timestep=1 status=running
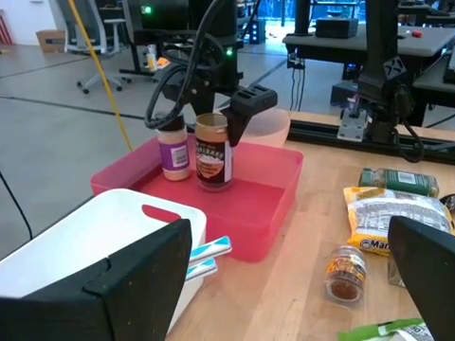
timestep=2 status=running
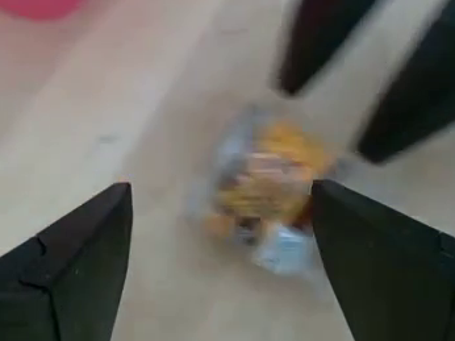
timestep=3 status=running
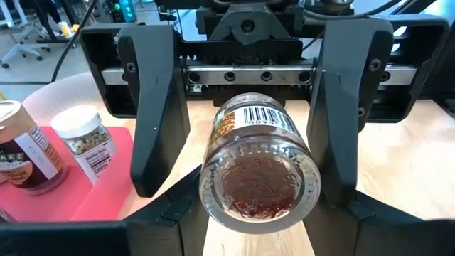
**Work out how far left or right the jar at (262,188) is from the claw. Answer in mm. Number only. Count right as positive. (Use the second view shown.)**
13

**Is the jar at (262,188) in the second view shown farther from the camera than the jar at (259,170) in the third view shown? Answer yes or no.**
Yes

